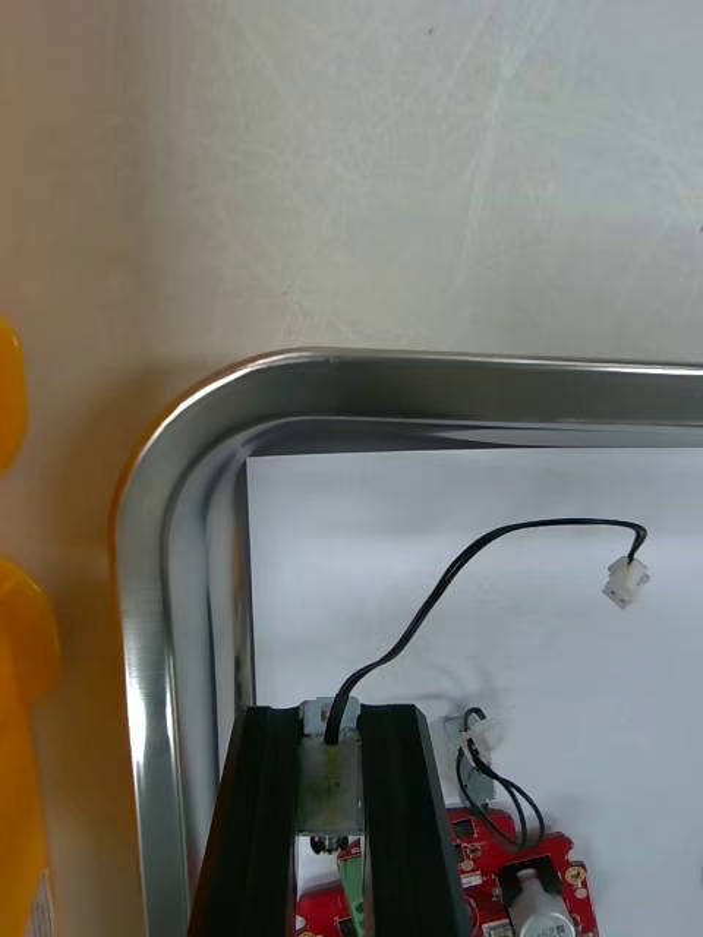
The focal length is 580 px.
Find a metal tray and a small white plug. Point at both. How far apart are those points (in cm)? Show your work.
Metal tray: pixel (176, 567), depth ≈ 11.2 cm
Small white plug: pixel (623, 583), depth ≈ 15.1 cm
Gap in the image plane ≈ 10.7 cm
Depth gap = 15.1 - 11.2 = 3.9 cm
Total distance = sqrt(gap in the image plane^2 + depth gap^2) = sqrt(10.7^2 + 3.9^2) = 11.4 cm
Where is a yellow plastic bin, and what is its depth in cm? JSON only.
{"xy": [28, 630], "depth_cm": 13.7}
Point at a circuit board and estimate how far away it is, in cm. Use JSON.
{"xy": [479, 860], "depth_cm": 17.0}
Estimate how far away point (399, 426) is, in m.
0.109
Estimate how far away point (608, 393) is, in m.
0.104
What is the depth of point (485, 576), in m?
0.147
